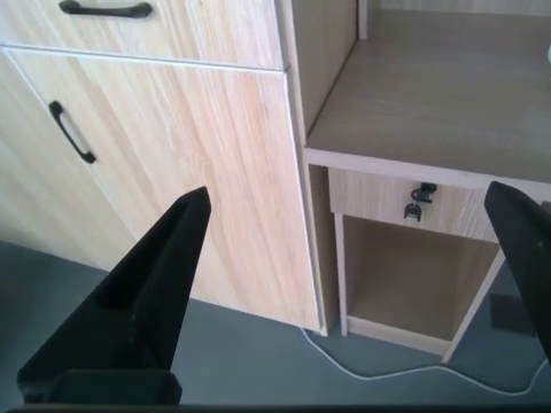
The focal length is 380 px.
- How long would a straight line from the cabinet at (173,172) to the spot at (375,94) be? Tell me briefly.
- It comes to 14 inches.
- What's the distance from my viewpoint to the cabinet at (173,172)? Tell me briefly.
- It's 26 inches away.
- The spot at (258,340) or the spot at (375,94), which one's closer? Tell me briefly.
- The spot at (375,94), it seems.
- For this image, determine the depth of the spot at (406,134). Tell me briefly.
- Maybe 20 inches.
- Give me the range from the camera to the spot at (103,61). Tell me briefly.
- The depth is 20 inches.
